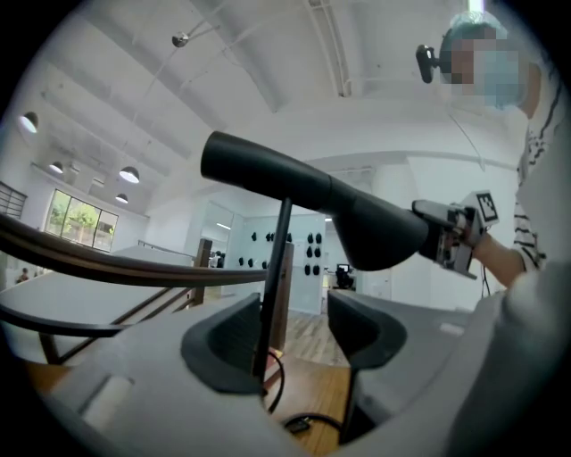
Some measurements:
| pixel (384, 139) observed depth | 46.2in. |
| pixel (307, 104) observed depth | 75.2in. |
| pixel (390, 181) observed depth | 71.6in. |
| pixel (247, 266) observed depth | 147.0in. |
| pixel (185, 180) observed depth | 115.2in. |
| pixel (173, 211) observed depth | 122.4in. |
